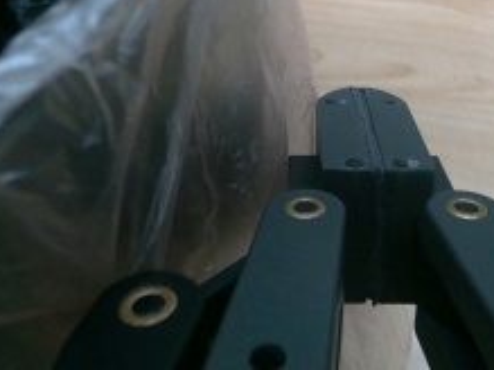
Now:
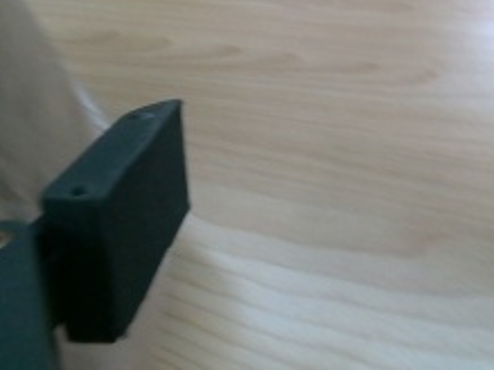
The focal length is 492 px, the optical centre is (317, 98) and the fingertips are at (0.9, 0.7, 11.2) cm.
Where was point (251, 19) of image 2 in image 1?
[422, 27]
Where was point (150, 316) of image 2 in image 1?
out of view
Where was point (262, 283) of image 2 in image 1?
out of view
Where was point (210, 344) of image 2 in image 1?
out of view
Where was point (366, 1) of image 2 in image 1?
out of view
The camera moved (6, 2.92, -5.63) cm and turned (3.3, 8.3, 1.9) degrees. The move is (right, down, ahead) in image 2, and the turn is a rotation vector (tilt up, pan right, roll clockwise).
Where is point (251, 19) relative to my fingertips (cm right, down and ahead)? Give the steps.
In image 1: (422, 27)
Lens distortion: small
Without the rotation = (422, 27) rotated by (-3.3, -8.3, -1.9) degrees = (347, 55)
Parallax in x = 347 − 251 = 96 px
Pixels from centre = 347 − 317 = 30 px
Depth = (focal length × move right − pixels from centre × move ahead) ÷ parallax = (492 × 6 − 30 × (-5.63)) ÷ 96 = (2952 − (-168.9)) ÷ 96 = 3120.9 ÷ 96 = 32.5 cm
Right of the camera = (x − centre x) × depth ÷ focal length = (251 − 317) × 32.5 ÷ 492 = -4.4 cm
Down from the camera = (y − centre y) × depth ÷ focal length = (19 − 98) × 32.5 ÷ 492 = -5.2 cm
Offset = (right, down, depth) − fingertips = (-4.4, -5.2, 32.5) − (0.9, 0.7, 11.2) = (-5.3, -5.9, 21.3) cm
Between the fingers? no
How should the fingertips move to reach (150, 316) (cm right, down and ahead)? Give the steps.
In image 1: out of view, so can't triangulate
Depth by eye ≈ 19.4 cm
Right of the camera = (x − centre x) × depth ÷ focal length = (150 − 317) × 19.4 ÷ 492 = -6.6 cm
Down from the camera = (y − centre y) × depth ÷ focal length = (316 − 98) × 19.4 ÷ 492 = 8.6 cm
Offset = (right, down, depth) − fingertips = (-6.6, 8.6, 19.4) − (0.9, 0.7, 11.2) = (-7.5, 7.9, 8.2) cm
Between the fingers? no
